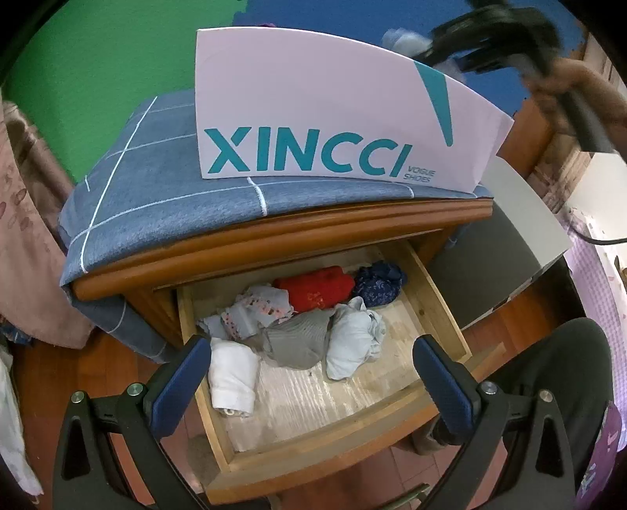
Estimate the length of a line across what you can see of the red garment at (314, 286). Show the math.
True span ≈ 5.7 cm
Edges: (311, 272), (319, 308)
Apparent span = √((319 - 311)² + (308 - 272)²) = 37 px
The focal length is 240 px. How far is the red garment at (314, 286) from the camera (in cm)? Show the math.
Depth = focal length × true span / apparent span = 240 × 5.7 / 37 = 37.0 cm
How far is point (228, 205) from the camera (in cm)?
13.9
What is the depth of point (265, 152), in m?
0.163
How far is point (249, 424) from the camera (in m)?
0.261
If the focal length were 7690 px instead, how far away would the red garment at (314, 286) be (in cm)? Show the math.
Depth = focal length × true span / apparent span = 7690 × 5.7 / 37 = 1184.7 cm
